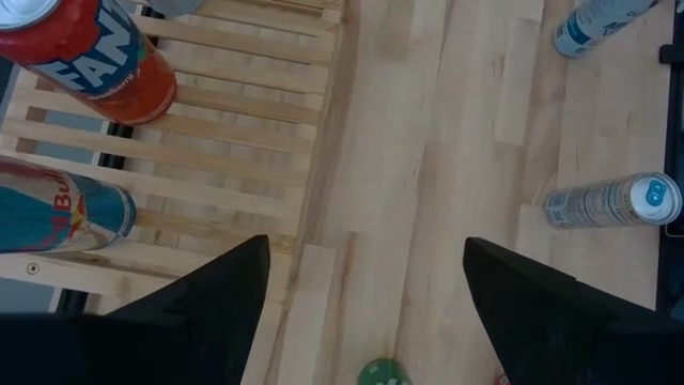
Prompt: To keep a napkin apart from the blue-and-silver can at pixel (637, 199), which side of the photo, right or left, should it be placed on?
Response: Left.

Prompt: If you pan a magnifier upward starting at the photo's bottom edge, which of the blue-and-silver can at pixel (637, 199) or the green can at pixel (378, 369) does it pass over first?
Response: The green can.

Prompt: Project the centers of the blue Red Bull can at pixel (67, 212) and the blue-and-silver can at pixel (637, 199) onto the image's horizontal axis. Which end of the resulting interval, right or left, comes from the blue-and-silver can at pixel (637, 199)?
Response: Right.

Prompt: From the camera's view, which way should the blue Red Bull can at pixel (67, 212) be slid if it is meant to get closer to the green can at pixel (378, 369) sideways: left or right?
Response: Right.

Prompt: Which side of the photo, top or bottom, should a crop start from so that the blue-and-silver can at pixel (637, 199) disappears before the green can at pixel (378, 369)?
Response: Top.

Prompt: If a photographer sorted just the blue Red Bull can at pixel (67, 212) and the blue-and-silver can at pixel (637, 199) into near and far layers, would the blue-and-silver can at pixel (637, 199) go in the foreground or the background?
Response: The background.

